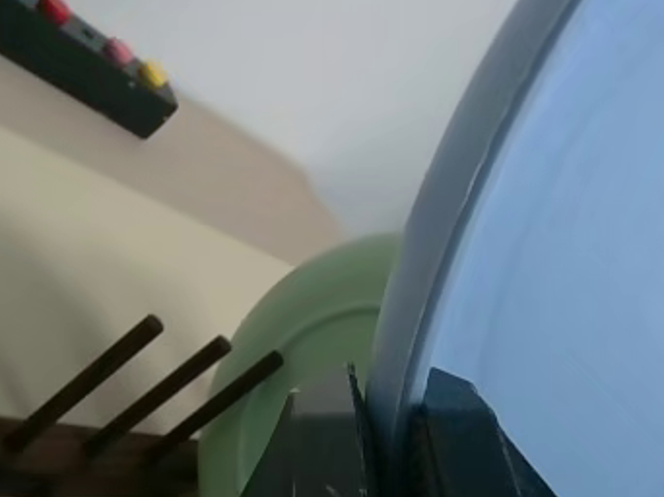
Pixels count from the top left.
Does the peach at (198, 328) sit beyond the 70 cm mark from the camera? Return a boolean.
I can't see the peach here.

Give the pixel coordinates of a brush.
I can't find the brush in this picture.

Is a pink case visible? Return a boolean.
false

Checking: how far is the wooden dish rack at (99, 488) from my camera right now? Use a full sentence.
In this image, the depth of the wooden dish rack at (99, 488) is roughly 30.7 cm.

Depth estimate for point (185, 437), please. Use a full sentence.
Seen from the camera, point (185, 437) lies at a depth of 34.1 cm.

